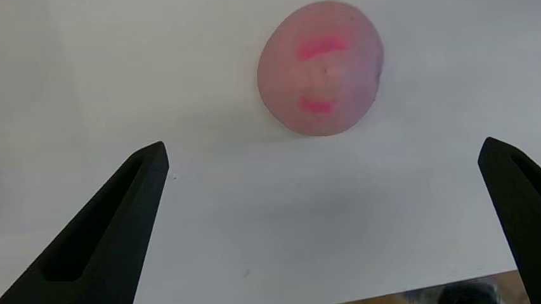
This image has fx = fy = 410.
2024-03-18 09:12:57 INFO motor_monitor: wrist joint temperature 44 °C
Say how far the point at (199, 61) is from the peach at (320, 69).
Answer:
about 7.4 cm
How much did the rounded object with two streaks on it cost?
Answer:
Can't tell from the photo
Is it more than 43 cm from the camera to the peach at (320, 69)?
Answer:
no
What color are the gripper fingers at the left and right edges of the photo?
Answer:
Black
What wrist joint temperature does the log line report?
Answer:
44 °C
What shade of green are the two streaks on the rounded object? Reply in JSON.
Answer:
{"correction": "The two streaks are not green", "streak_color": "bright pink"}
